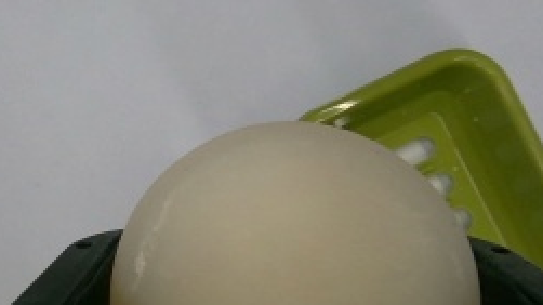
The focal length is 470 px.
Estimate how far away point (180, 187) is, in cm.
7.8
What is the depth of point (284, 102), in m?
0.21
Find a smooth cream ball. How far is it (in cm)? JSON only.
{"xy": [297, 290], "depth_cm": 7.4}
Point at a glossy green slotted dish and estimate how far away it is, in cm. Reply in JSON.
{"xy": [446, 100], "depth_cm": 19.5}
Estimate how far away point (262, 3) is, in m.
0.21
